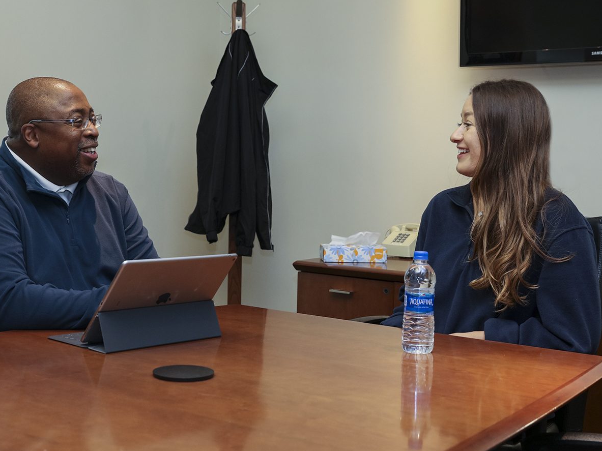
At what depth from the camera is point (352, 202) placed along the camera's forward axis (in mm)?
3796

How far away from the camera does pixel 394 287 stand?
9.14ft

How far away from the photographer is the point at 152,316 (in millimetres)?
1376

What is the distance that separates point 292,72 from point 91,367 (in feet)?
10.1

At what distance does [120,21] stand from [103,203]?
6.44 ft

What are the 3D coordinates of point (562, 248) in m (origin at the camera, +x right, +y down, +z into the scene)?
(0.65, 0.06, 1.67)

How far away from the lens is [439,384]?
1.13 metres

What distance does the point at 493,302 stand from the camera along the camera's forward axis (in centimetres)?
178

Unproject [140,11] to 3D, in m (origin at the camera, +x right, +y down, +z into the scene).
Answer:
(-0.92, -1.23, 3.77)

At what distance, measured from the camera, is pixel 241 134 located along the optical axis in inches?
147

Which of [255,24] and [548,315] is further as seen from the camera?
[255,24]

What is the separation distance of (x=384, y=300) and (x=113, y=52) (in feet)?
6.68

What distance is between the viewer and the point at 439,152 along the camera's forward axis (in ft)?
11.4

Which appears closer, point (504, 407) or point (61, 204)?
point (504, 407)

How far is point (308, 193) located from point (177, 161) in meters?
0.85

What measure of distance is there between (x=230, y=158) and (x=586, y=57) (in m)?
1.85

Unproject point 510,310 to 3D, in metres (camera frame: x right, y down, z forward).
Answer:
(0.55, 0.23, 1.77)

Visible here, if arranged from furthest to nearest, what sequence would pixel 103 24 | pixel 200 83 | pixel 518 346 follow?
pixel 200 83
pixel 103 24
pixel 518 346

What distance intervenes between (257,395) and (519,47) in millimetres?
2629

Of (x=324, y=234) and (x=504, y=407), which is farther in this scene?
(x=324, y=234)

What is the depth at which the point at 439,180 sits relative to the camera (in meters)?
3.47

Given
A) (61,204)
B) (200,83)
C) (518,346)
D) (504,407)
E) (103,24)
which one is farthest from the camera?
(200,83)

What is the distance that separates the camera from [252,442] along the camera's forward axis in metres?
0.83
